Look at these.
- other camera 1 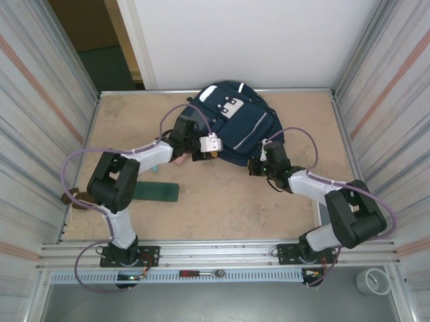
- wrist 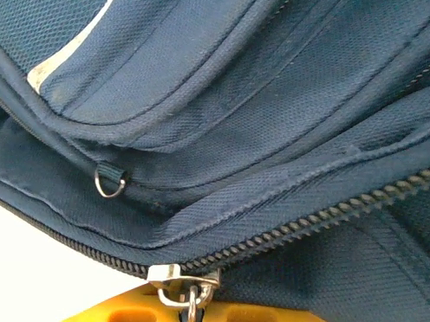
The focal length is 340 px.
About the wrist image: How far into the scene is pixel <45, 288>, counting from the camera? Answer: 18cm
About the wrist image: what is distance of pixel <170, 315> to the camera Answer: 7cm
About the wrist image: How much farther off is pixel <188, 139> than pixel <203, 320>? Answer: 4cm
